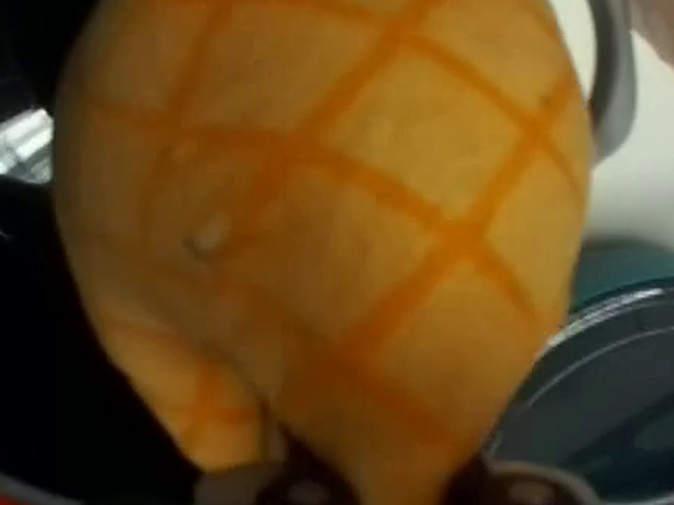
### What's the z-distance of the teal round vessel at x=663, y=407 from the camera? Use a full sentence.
Looking through the camera, the teal round vessel at x=663, y=407 is about 30.5 cm away.

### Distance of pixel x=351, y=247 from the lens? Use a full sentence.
In camera coordinates, pixel x=351, y=247 has a depth of 13.5 cm.

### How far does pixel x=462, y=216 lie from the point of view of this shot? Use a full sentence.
The distance between the lens and pixel x=462, y=216 is 13.8 cm.

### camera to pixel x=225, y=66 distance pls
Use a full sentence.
Pixel x=225, y=66 lies at roughly 13.9 cm from the camera.

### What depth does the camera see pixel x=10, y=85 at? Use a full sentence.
By my estimate, pixel x=10, y=85 is 22.8 cm from the camera.

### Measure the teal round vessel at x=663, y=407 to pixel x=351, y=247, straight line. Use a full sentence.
Measured point to point, the teal round vessel at x=663, y=407 and pixel x=351, y=247 are 19.1 cm apart.

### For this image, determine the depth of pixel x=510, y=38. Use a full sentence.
The depth of pixel x=510, y=38 is 14.6 cm.

